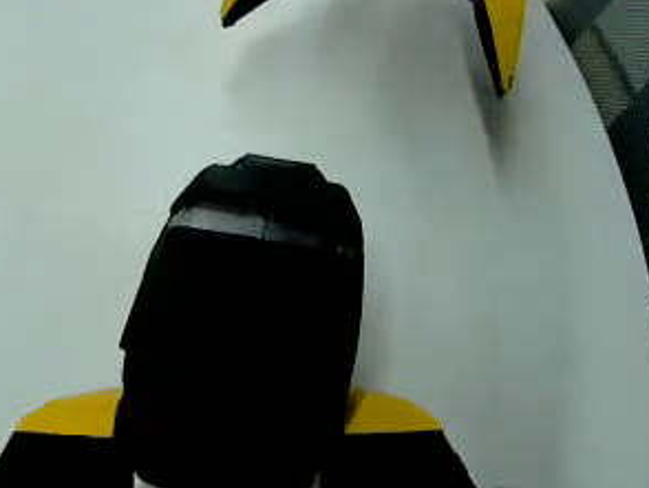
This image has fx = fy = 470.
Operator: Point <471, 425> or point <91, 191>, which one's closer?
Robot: point <471, 425>
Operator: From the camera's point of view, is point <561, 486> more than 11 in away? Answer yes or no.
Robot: no
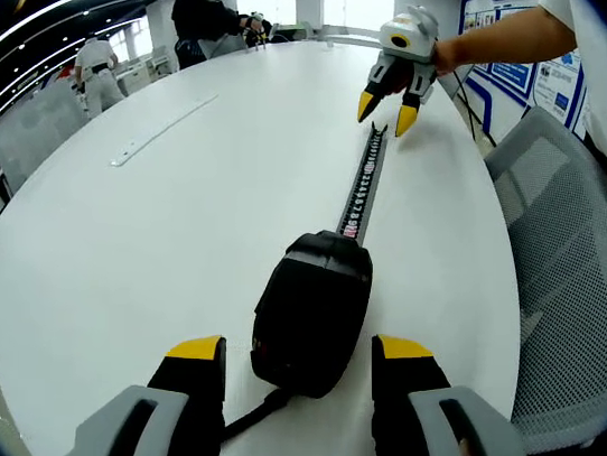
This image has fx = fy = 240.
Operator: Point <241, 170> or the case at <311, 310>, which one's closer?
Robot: case at <311, 310>
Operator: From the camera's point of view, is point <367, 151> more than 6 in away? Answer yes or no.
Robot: yes
